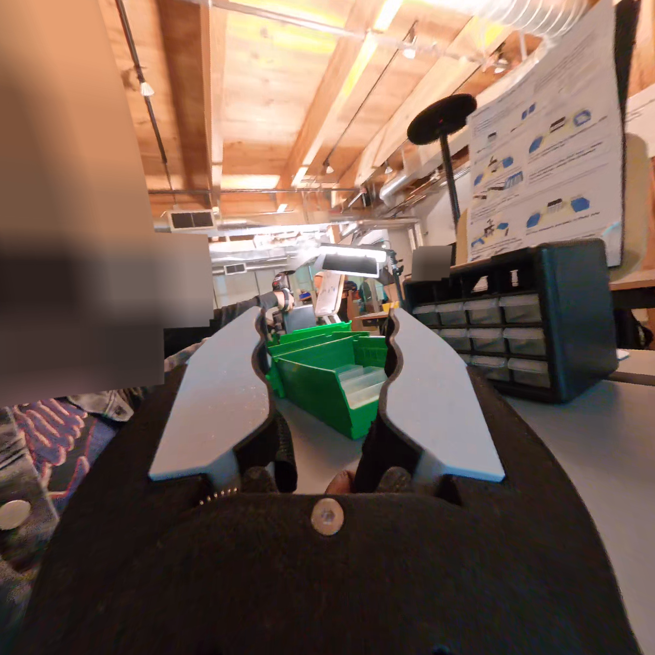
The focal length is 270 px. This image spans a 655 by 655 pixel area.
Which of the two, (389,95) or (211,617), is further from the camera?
(389,95)

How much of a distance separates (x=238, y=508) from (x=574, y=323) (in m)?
0.471

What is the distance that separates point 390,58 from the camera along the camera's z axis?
300.0 centimetres

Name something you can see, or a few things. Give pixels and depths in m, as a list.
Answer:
- black cabinet [574,319]: 0.367 m
- counter [581,461]: 0.258 m

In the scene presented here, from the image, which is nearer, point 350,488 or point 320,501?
point 320,501

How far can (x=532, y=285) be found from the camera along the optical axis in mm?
379

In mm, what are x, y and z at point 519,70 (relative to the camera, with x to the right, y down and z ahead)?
(1839, -2465, 2639)

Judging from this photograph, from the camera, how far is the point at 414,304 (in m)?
0.569

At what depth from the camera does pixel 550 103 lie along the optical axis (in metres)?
0.522

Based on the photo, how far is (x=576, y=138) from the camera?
479 millimetres

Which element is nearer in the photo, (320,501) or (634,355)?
(320,501)

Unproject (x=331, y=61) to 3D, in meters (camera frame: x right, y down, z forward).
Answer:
(0.044, -2.771, 2.860)

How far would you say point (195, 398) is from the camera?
78 millimetres

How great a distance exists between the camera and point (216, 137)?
3.149m

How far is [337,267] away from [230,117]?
136.29 inches

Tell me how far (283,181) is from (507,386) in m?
5.401

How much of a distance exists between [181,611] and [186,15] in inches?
140.33

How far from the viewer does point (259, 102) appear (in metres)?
3.242
